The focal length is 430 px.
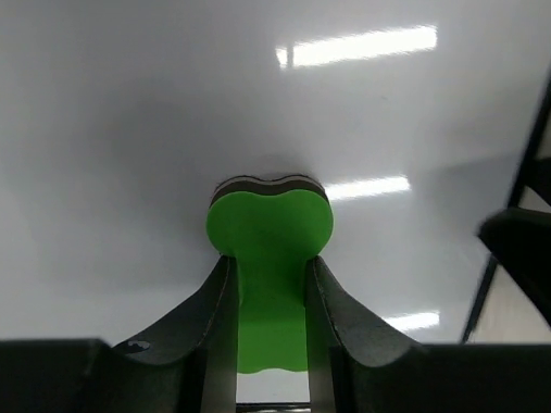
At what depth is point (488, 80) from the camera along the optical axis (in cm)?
13.8

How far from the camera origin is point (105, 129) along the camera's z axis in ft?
0.442

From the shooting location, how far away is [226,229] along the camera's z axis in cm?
13.1

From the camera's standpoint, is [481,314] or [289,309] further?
[481,314]

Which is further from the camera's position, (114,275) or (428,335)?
(428,335)

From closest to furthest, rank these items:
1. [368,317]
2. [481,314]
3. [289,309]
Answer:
1. [368,317]
2. [289,309]
3. [481,314]

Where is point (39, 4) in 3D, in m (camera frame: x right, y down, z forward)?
(-0.067, -0.057, 0.121)

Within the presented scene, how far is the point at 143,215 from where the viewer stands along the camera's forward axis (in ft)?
0.480

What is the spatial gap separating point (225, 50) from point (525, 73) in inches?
3.82

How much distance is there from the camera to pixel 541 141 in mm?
147

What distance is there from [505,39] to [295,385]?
0.152 metres

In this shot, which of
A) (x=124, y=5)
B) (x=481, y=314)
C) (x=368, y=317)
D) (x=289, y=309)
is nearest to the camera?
(x=368, y=317)

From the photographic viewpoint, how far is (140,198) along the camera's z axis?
14.4 cm

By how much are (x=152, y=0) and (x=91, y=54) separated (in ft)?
0.079

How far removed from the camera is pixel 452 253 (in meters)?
0.161

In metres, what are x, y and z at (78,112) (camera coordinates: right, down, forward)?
(-0.061, -0.029, 0.132)

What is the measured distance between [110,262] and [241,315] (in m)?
0.051

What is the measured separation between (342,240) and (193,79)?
0.246 ft

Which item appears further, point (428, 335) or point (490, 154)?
point (428, 335)

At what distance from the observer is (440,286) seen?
166mm

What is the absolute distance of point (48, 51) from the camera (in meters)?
0.125

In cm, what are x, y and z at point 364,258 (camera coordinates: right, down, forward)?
(3.3, 1.9, 15.9)

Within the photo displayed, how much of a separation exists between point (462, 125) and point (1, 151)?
150mm
